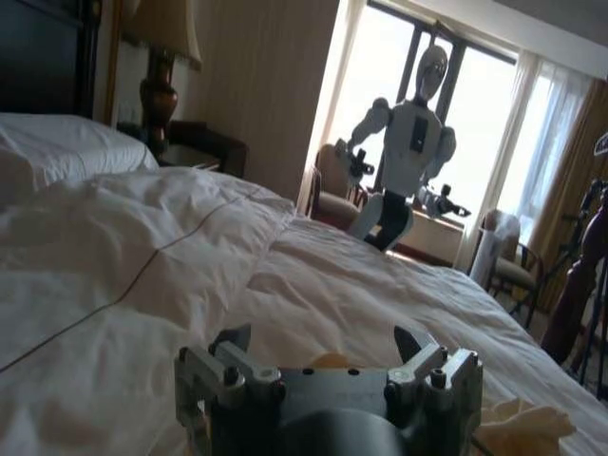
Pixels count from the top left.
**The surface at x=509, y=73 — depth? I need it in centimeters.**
429.7

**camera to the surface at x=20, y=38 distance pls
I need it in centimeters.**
118.4

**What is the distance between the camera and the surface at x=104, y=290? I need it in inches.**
20.8

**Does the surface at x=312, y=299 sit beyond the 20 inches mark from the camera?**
yes

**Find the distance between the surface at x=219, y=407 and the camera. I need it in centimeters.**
11.9

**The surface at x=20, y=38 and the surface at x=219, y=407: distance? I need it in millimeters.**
1630

